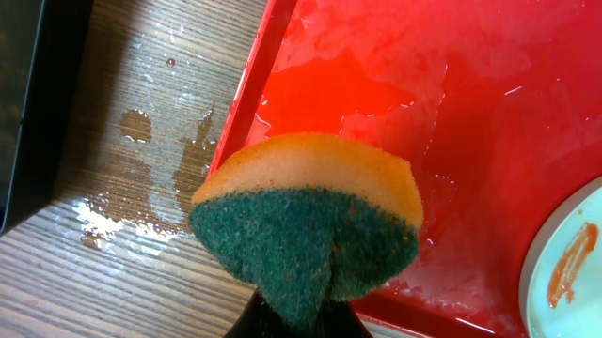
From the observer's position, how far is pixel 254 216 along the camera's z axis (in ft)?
0.228

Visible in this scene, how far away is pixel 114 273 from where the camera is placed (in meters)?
0.219

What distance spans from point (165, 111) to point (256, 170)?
0.150 m

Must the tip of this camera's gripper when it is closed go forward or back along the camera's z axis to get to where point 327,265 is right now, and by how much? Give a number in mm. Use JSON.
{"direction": "back", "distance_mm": 28}

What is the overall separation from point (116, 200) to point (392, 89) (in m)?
0.199

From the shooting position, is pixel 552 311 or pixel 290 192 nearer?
pixel 290 192

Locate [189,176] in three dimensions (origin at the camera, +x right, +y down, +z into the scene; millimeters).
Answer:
(-75, 4, 205)

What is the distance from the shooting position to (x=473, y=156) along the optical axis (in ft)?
0.663

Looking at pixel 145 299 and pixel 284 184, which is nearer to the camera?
pixel 284 184

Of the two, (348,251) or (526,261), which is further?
(526,261)

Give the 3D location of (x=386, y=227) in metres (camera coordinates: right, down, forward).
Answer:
(0.019, 0.013, 0.069)

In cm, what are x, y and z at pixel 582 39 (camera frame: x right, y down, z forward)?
(17.5, -8.1, 18.8)

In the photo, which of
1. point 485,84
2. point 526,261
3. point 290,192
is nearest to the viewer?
point 290,192

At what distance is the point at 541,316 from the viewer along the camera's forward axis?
0.214 metres

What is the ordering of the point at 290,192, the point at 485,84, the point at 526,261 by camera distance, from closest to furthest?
the point at 290,192
the point at 485,84
the point at 526,261

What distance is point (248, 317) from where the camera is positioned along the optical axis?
0.063 m

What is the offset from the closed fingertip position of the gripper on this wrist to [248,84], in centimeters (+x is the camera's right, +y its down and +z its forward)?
(-3.0, -8.5, 8.5)

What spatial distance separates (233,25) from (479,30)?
0.151 m

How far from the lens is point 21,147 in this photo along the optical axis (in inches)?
6.41

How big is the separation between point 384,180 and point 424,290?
0.606 feet

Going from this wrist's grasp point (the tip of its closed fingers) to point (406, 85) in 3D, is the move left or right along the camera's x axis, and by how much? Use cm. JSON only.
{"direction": "right", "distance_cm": 6.8}

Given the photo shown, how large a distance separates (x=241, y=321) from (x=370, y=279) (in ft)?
0.104

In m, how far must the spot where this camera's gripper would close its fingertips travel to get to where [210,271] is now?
0.145

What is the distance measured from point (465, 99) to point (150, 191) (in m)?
0.216

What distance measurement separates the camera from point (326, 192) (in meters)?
0.067

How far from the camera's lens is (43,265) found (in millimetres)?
216

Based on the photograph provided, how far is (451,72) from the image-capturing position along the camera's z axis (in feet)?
0.628
